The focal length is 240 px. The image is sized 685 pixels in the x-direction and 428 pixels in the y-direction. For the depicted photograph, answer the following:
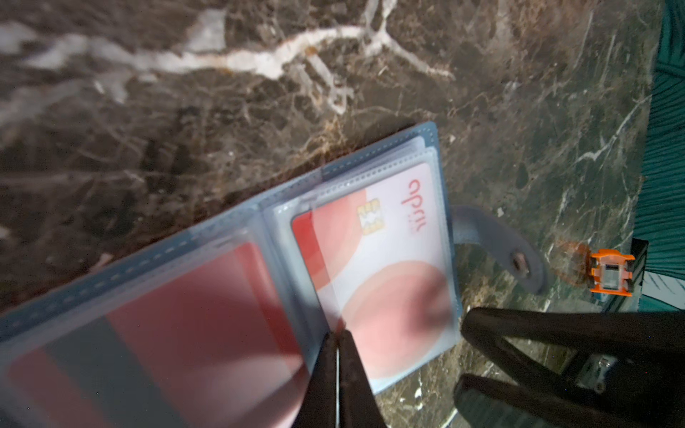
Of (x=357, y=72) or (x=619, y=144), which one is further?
(x=619, y=144)

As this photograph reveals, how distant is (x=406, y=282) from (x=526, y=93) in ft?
0.458

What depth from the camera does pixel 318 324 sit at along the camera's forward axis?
0.289 feet

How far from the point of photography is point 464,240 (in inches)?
4.61

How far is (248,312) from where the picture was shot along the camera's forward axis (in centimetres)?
7.2

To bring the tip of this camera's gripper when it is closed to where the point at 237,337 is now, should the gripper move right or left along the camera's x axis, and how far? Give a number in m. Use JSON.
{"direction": "left", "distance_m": 0.028}

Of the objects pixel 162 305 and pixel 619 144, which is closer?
pixel 162 305

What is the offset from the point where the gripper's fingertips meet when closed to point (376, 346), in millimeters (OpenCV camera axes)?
(18, 4, 7)

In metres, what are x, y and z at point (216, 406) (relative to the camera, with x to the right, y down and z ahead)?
(-0.036, 0.056, 0.072)

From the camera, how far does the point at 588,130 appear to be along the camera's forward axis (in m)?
0.204

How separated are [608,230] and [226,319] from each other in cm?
40.4

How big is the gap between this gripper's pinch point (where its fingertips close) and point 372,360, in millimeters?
22

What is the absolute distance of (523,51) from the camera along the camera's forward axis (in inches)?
5.51

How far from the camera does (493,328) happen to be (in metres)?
0.106

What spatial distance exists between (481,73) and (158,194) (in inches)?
5.95

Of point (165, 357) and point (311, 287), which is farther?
point (311, 287)

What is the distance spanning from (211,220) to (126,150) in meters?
0.026

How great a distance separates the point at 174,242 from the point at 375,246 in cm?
6.4

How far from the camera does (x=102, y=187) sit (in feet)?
0.197

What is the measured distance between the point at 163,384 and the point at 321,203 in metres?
0.063

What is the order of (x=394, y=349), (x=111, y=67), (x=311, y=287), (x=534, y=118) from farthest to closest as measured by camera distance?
(x=534, y=118) → (x=394, y=349) → (x=311, y=287) → (x=111, y=67)

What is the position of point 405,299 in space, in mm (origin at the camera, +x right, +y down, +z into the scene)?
(30, 37, 101)

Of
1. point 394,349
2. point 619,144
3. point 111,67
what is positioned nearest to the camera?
point 111,67

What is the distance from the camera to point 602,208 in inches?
10.00

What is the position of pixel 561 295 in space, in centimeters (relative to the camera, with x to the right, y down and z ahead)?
(22.1, 8.1, 23.4)

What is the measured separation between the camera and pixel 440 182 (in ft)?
0.347

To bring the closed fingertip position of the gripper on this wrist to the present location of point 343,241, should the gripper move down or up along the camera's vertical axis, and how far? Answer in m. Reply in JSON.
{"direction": "up", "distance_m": 0.039}
